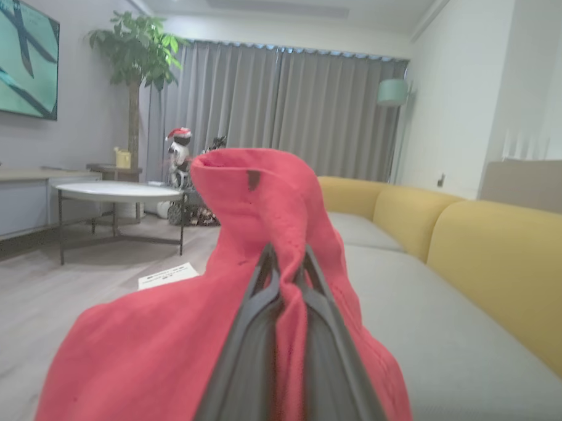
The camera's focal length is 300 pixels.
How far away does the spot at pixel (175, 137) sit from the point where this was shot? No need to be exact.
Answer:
Approx. 347 cm
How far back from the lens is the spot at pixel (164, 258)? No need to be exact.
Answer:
Approx. 207 cm
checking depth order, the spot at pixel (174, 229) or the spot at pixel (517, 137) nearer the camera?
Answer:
The spot at pixel (517, 137)
